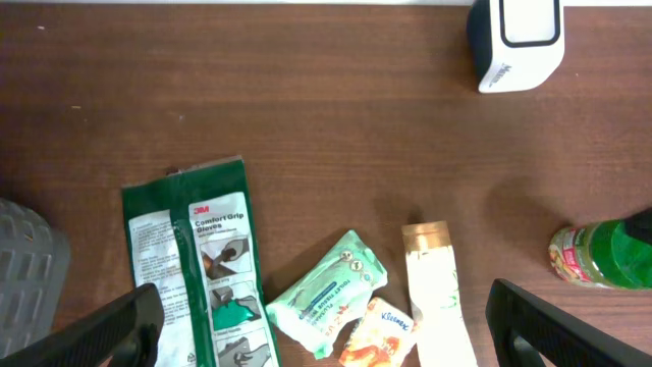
Operator: Please compute the straight-line distance between pixel column 544, row 302 and pixel column 349, row 236. Give it in centimetres.
Robot: approximately 28.6 cm
Operator: please estimate depth for pixel column 292, row 273
Give it in centimetres.
Robot: approximately 35.9 cm
Operator: At what distance from the camera does pixel column 349, row 236 appear? Give it in centimetres.
Robot: approximately 36.3 cm
Operator: Under 15 cm from the camera, pixel column 544, row 302?
Robot: yes
